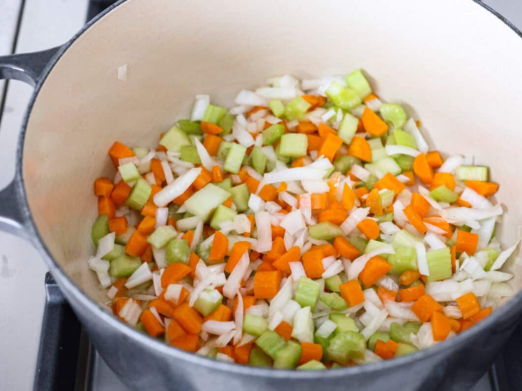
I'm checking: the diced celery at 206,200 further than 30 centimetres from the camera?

Yep.

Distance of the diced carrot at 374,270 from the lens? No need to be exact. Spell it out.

Thirty-nine centimetres.

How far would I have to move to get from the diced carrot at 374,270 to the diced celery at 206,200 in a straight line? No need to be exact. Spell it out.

Eight centimetres.

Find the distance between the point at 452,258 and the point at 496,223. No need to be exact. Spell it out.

Three centimetres.

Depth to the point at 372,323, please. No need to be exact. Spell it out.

Thirty-eight centimetres.

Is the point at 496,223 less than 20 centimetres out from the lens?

Nope.

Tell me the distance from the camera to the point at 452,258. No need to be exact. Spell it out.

Forty centimetres.

